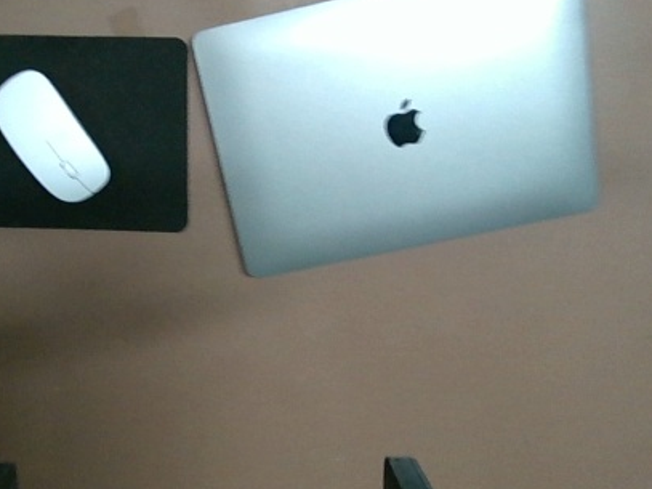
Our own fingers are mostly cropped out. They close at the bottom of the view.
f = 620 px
What is the depth gap between the gripper fingertips and the white mouse at column 37, row 121, along the approach direction only? Measure in m. 0.345 m.
Should you shift left or right to be lined up with the white mouse at column 37, row 121? Left.
